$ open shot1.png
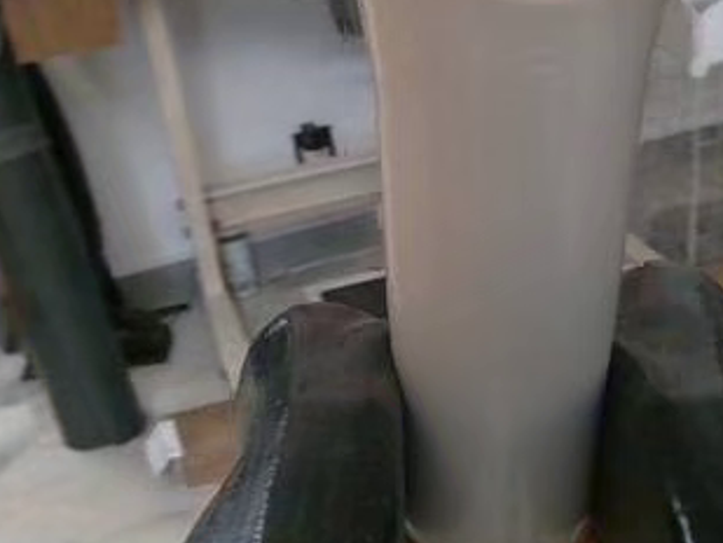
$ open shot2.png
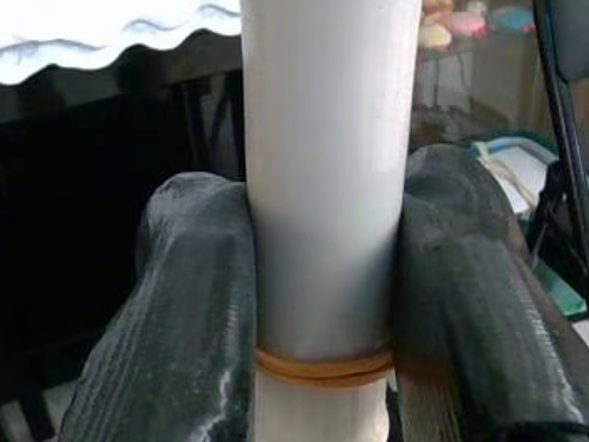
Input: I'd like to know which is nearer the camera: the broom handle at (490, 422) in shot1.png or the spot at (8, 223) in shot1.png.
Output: the broom handle at (490, 422) in shot1.png
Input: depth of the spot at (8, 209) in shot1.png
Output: 125.6 cm
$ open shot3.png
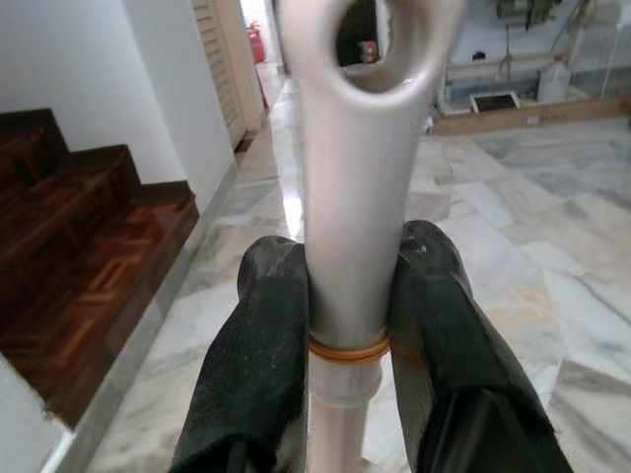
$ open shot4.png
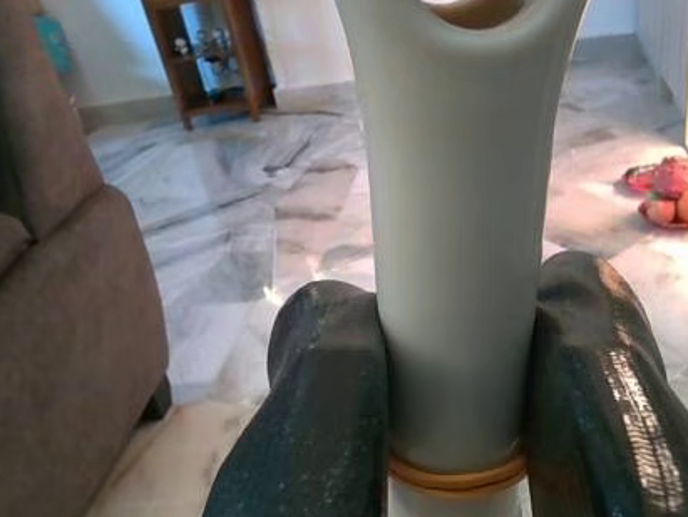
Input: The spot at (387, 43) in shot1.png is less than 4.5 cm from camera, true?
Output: nope
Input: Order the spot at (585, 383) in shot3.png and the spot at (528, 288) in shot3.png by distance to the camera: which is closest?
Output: the spot at (585, 383) in shot3.png
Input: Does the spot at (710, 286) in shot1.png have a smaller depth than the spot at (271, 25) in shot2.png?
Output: nope
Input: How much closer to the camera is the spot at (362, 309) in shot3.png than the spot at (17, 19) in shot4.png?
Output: 87.5 cm
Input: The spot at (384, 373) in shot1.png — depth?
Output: 8.4 cm
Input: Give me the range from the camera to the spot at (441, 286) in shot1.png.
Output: 7.7 cm
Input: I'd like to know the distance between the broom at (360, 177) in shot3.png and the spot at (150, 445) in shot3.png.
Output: 99.8 cm
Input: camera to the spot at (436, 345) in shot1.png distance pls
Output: 8.1 cm
